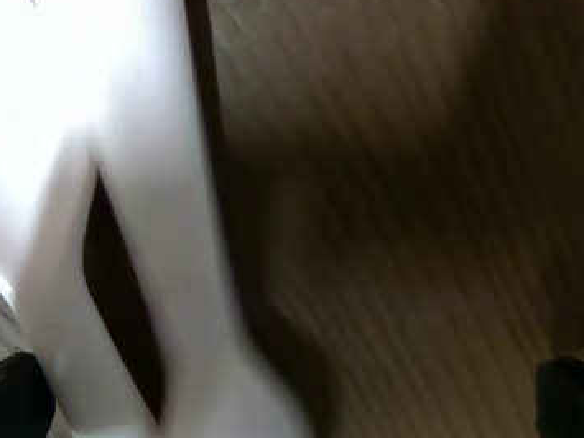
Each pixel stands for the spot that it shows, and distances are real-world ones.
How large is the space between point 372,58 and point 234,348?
5.9cm

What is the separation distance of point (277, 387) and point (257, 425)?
0.011 metres

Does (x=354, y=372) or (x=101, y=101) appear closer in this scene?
(x=101, y=101)

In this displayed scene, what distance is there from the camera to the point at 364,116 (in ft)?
0.284

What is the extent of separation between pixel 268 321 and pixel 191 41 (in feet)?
0.172

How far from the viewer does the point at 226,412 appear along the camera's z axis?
0.363 feet

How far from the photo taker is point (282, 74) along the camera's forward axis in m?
0.083

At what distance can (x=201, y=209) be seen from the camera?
92mm

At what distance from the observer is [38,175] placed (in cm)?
8.6

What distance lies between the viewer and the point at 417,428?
0.115 meters

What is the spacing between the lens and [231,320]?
10.2 centimetres

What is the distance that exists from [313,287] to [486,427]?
2.02 inches

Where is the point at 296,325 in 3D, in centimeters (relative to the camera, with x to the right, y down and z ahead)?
(0.1, 2.0, 10.3)

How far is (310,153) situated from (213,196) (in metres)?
0.018

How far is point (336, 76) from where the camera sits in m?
0.084

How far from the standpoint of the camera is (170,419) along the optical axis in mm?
111

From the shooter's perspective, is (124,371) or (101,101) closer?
(101,101)

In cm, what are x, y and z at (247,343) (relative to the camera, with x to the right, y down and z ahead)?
(-0.9, 2.4, 10.4)

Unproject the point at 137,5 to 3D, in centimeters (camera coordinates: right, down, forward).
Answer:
(-2.3, -3.1, 7.7)
